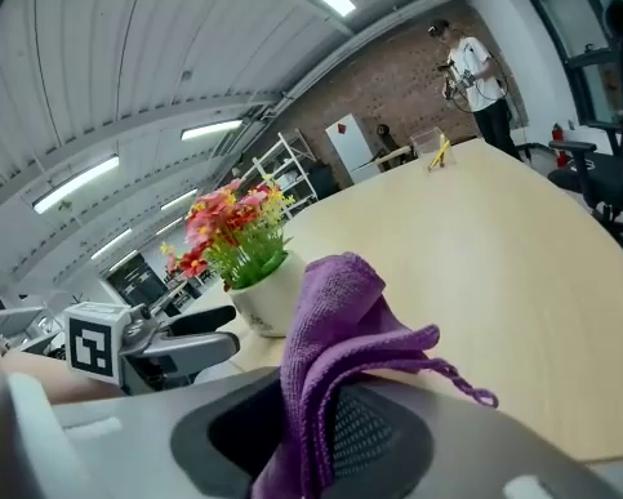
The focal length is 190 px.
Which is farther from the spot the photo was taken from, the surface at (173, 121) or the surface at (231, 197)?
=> The surface at (173, 121).
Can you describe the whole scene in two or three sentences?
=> A gripper holds a purple cloth over a pale wooden table, next to a white pot of colourful flowers. In the background, a person in a white shirt stands by the far end of the table holding some equipment. The room has a white ceiling with strip lights and a brick wall.
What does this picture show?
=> It shows a wide-angle view from a gripper working at a light wooden table in a large indoor workspace.
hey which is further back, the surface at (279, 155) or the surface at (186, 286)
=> The surface at (279, 155).
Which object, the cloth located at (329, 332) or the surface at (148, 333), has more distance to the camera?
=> The surface at (148, 333).
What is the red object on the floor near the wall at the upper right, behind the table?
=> It is a fire extinguisher.
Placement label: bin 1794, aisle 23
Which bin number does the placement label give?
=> Bin 1794
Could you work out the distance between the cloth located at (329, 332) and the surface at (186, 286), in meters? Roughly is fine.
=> 2.7 meters.
